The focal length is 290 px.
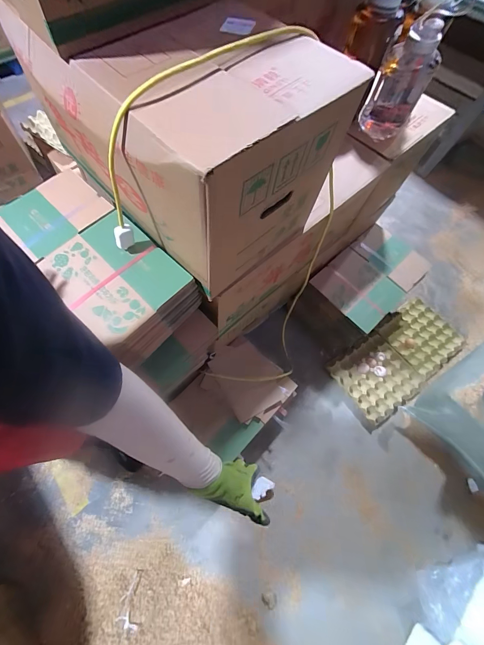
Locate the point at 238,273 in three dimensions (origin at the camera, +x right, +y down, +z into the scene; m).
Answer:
(-0.012, -0.101, 0.583)

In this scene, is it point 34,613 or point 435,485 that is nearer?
point 34,613

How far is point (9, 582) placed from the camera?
2.989 feet

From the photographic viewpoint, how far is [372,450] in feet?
4.092

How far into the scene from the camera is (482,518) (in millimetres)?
1184

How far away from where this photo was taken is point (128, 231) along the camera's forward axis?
1.686 ft

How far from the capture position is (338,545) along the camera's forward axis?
3.484 ft

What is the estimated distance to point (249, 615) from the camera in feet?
3.133

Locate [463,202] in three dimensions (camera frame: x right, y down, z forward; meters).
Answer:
(1.282, -0.722, 1.860)

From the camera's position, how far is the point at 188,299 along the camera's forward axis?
59.4cm

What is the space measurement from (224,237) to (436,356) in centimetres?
128.7

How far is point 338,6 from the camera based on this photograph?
711 millimetres

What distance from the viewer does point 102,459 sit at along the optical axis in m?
1.108

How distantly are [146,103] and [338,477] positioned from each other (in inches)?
50.02

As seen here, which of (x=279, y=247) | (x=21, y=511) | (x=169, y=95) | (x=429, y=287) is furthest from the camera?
(x=429, y=287)

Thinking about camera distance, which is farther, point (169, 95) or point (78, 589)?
point (78, 589)

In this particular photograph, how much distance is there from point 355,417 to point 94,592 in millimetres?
1097

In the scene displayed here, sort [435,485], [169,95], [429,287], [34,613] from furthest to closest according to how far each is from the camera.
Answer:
[429,287] → [435,485] → [34,613] → [169,95]

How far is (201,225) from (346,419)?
111.0 centimetres

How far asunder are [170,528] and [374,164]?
4.286ft

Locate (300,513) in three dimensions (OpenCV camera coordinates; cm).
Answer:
(19.0, 66.1, 109.2)

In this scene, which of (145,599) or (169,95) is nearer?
(169,95)

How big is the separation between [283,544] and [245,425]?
43.9 centimetres
